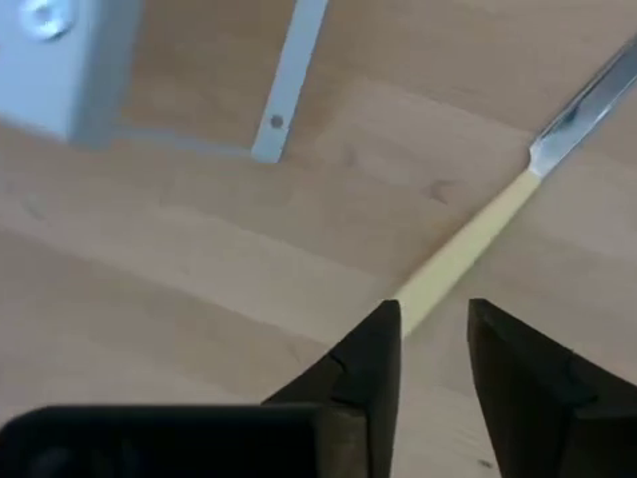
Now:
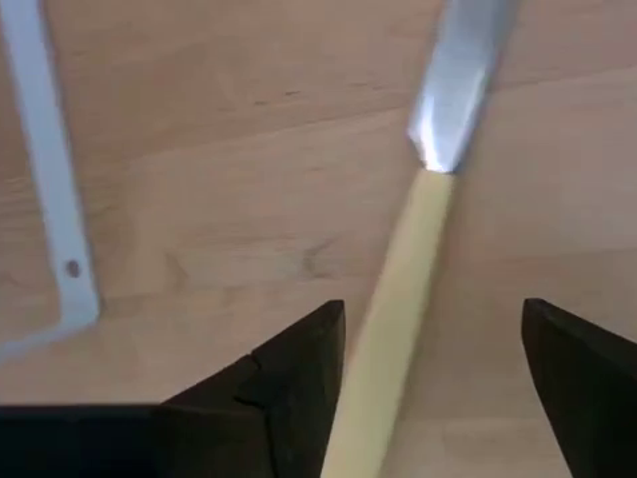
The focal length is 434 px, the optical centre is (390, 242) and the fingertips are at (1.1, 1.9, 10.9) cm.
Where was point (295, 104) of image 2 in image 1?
[475, 99]
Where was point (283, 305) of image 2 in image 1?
[407, 204]
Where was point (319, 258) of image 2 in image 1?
[442, 189]
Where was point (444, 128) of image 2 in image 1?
[548, 154]
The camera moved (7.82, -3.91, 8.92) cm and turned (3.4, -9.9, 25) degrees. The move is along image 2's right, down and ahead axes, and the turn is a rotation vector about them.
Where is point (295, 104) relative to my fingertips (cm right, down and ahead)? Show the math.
Match in image 1: (475, 99)
Lens distortion: small
Without the rotation = (475, 99) rotated by (-3.4, 9.9, -25) degrees = (486, 83)
Disparity in x = 486 - 295 = 191 px
Pixels from centre = 486 - 390 = 96 px
Depth = (focal length * move right - pixels from centre * move ahead) / disparity = (434 * 7.82 - 96 * 8.92) / 191 = (3393.88 - 856.32) / 191 = 2537.56 / 191 = 13.3 cm
Right of the camera = (x - centre x) * depth / focal length = (295 - 390) * 13.3 / 434 = -2.9 cm
Down from the camera = (y - centre y) * depth / focal length = (104 - 242) * 13.3 / 434 = -4.2 cm
Offset = (right, down, depth) - fingertips = (-2.9, -4.2, 13.3) - (1.1, 1.9, 10.9) = (-4.0, -6.1, 2.4) cm
Between the fingers? no
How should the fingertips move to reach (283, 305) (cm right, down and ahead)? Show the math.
Match in image 1: (407, 204)
Lens distortion: small
Without the rotation = (407, 204) rotated by (-3.4, 9.9, -25) degrees = (468, 209)
Disparity in x = 468 - 283 = 185 px
Pixels from centre = 468 - 390 = 78 px
Depth = (focal length * move right - pixels from centre * move ahead) / disparity = (434 * 7.82 - 78 * 8.92) / 185 = (3393.88 - 695.76) / 185 = 2698.12 / 185 = 14.6 cm
Right of the camera = (x - centre x) * depth / focal length = (283 - 390) * 14.6 / 434 = -3.6 cm
Down from the camera = (y - centre y) * depth / focal length = (305 - 242) * 14.6 / 434 = 2.1 cm
Offset = (right, down, depth) - fingertips = (-3.6, 2.1, 14.6) - (1.1, 1.9, 10.9) = (-4.7, 0.2, 3.7) cm
Between the fingers? no
